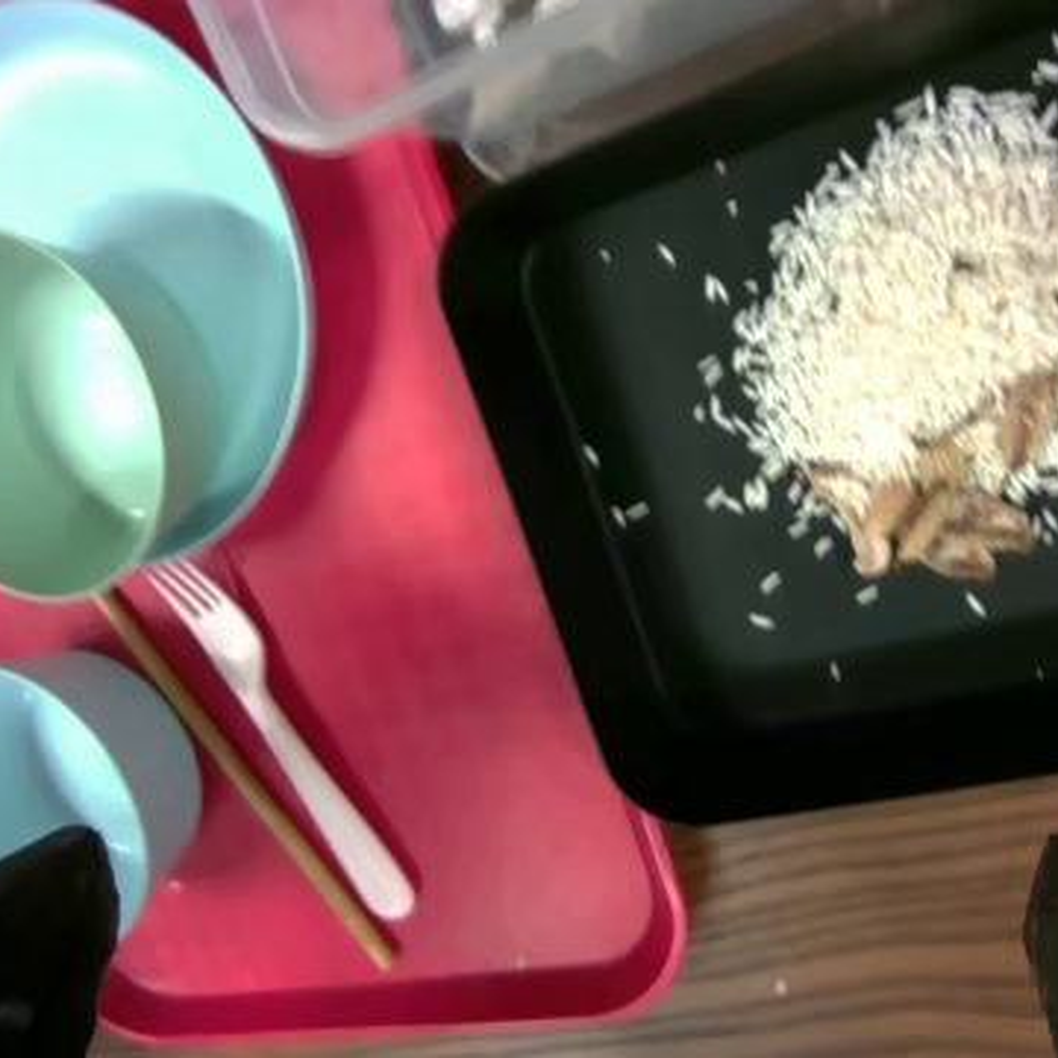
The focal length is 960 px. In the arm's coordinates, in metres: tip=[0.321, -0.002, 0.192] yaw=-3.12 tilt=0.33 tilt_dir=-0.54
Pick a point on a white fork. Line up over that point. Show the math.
White fork: pixel (204, 603)
Spot straight below the gripper: (763, 481)
Error right in the picture: about -0.198 m
Error up in the picture: about -0.059 m
Picture right, in the arm's axes = (cos(yaw), sin(yaw)) = (cos(-3.12), sin(-3.12)) = (-1.000, -0.022)
Picture up, in the arm's axes = (-sin(yaw), cos(yaw)) = (0.022, -1.000)
Move = error right * picture right + error up * picture up = -0.198 * (-1.000, -0.022) + (-0.059) * (0.022, -1.000) = (0.197, 0.063) m
New position = tip + move = (0.321, -0.002) + (0.197, 0.063) = (0.518, 0.061) m
Distance to move = sqrt(0.197^2 + 0.063^2) = 0.207 m
Lined up before the move (within 0.02 m)? 0.207 >= 0.02, so no
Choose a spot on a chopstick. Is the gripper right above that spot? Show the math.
Chopstick: pixel (348, 909)
Spot straight below the gripper: (763, 481)
Error right in the picture: about -0.149 m
Error up in the picture: about -0.181 m
Picture right, in the arm's axes = (cos(yaw), sin(yaw)) = (cos(-3.12), sin(-3.12)) = (-1.000, -0.022)
Picture up, in the arm's axes = (-sin(yaw), cos(yaw)) = (0.022, -1.000)
Move = error right * picture right + error up * picture up = -0.149 * (-1.000, -0.022) + (-0.181) * (0.022, -1.000) = (0.145, 0.184) m
New position = tip + move = (0.321, -0.002) + (0.145, 0.184) = (0.466, 0.182) m
Distance to move = sqrt(0.145^2 + 0.184^2) = 0.234 m
Lined up (within 0.02 m)? 0.234 >= 0.02, so no
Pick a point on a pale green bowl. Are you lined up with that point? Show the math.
Pale green bowl: pixel (22, 407)
Spot straight below the gripper: (763, 481)
Error right in the picture: about -0.270 m
Error up in the picture: about 0.010 m
Picture right, in the arm's axes = (cos(yaw), sin(yaw)) = (cos(-3.12), sin(-3.12)) = (-1.000, -0.022)
Picture up, in the arm's axes = (-sin(yaw), cos(yaw)) = (0.022, -1.000)
Move = error right * picture right + error up * picture up = -0.270 * (-1.000, -0.022) + 0.010 * (0.022, -1.000) = (0.270, -0.004) m
New position = tip + move = (0.321, -0.002) + (0.270, -0.004) = (0.591, -0.006) m
Distance to move = sqrt(0.270^2 + (-0.004)^2) = 0.270 m
Lined up (within 0.02 m)? 0.270 >= 0.02, so no
